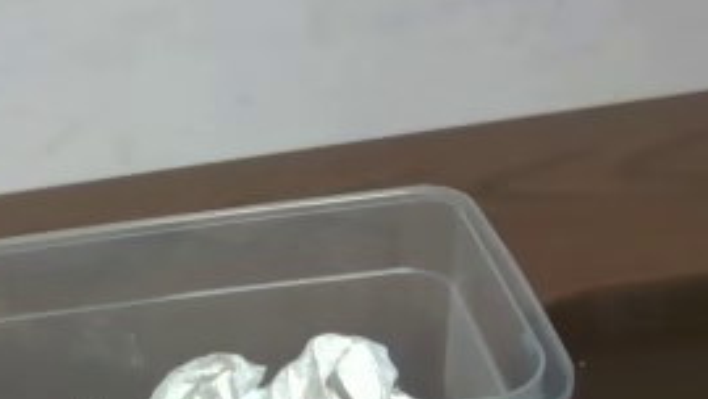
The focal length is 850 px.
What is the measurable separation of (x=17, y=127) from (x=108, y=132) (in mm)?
64

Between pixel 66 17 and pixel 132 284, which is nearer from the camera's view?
pixel 132 284

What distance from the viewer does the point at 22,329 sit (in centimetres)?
32.4

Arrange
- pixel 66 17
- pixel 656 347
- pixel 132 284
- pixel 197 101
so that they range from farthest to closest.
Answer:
pixel 197 101
pixel 66 17
pixel 656 347
pixel 132 284

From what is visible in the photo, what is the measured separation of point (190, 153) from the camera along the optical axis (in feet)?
1.999

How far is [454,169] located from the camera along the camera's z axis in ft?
1.890

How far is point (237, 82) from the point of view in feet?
1.948

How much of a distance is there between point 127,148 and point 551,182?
0.937 ft

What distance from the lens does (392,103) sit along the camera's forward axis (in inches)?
24.43

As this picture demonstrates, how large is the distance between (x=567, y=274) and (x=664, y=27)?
253 millimetres

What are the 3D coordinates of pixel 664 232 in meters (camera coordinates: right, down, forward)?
(0.164, 0.020, 0.490)

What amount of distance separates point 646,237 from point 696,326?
0.089 metres

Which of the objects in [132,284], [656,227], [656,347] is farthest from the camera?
[656,227]

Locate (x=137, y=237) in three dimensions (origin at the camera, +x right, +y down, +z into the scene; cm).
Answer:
(-8.3, 1.4, 31.7)

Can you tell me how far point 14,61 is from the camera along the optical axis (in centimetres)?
56.0

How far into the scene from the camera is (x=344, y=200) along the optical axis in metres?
0.325

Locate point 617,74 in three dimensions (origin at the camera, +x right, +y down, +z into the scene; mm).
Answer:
(179, -84, 642)

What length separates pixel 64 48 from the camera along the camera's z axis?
56.3cm

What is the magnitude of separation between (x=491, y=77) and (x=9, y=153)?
342mm

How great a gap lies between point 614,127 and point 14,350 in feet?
1.433

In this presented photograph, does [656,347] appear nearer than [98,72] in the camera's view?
Yes

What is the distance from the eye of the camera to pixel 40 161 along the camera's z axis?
591 millimetres

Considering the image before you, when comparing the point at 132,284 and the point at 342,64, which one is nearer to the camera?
the point at 132,284
